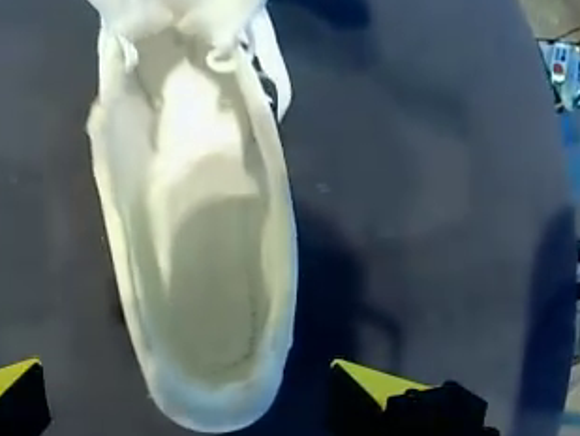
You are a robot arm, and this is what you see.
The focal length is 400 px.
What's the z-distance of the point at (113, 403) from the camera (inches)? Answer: ~8.6 in.
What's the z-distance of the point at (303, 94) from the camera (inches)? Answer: ~10.0 in.
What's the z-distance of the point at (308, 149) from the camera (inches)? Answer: ~9.9 in.
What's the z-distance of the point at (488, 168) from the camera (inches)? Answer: ~10.8 in.
